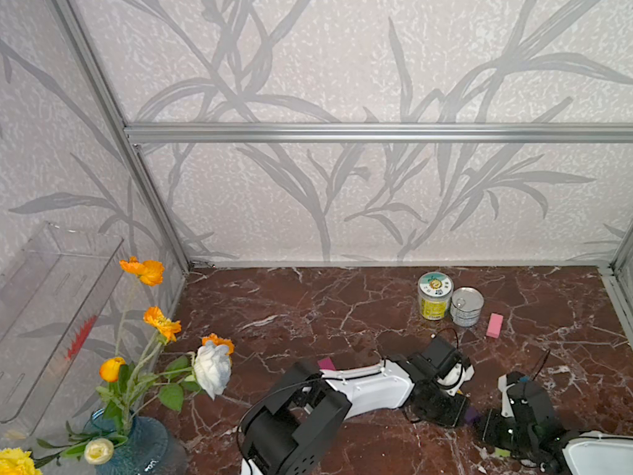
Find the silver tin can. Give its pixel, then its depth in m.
(467, 301), 1.079 m
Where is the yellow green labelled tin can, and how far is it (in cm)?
(434, 287), 106.9 cm
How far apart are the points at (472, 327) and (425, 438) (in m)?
0.312
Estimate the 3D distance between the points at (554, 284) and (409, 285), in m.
0.381
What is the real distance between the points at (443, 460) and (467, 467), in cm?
4.7
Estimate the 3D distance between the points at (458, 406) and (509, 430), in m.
0.099
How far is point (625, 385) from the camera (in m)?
1.004
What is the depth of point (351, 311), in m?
1.138
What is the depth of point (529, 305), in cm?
115.4
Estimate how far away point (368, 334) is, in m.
1.091
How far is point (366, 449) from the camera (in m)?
0.911
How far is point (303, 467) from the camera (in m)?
0.548
